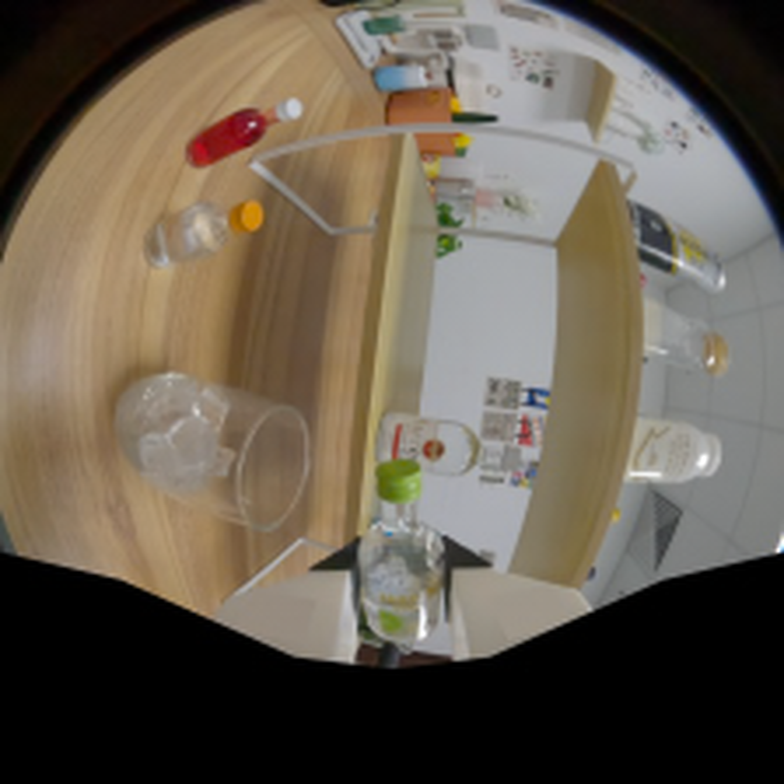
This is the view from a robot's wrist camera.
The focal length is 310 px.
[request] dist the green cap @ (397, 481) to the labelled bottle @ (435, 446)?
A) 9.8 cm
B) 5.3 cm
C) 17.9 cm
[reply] A)
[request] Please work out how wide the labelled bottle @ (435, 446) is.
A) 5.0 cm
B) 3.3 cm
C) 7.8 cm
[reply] B)
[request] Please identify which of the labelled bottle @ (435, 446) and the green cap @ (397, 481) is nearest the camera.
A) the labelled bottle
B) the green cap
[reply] B)
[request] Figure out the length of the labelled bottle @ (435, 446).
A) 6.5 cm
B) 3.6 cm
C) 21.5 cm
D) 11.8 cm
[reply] A)
